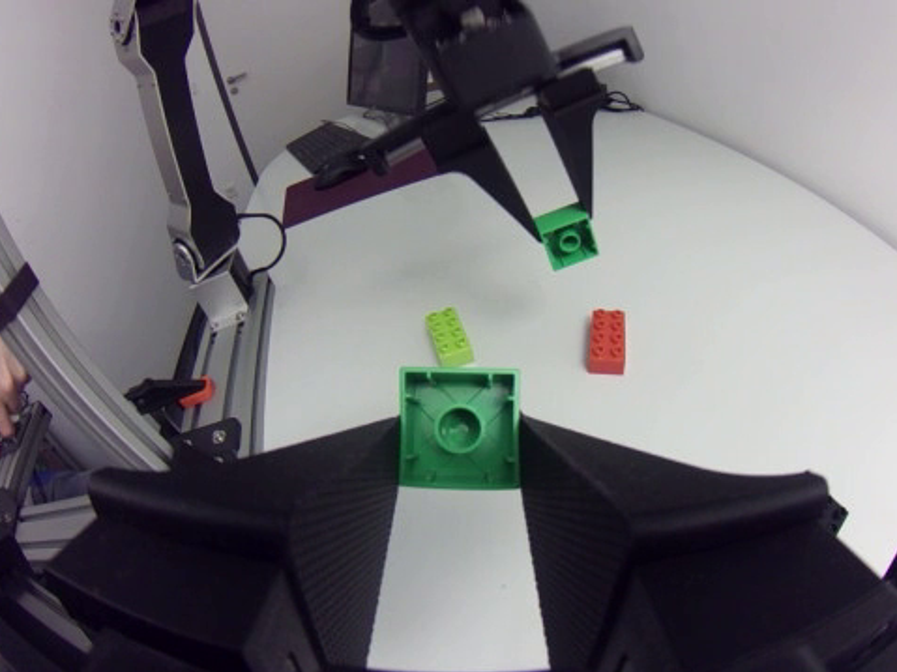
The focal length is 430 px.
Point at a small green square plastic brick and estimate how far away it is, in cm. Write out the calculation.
Pixel: (457, 418)
Edge pixels: (459, 487), (461, 369)
Apparent size = sqrt((461 - 459)**2 + (487 - 369)**2) = 118 px
True size ~ 3.1 cm
Distance from the camera = focal length * true size / apparent size = 430 * 3.1 / 118 = 11.3 cm
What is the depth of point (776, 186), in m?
0.561
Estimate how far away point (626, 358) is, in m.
0.365
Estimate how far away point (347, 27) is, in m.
2.188
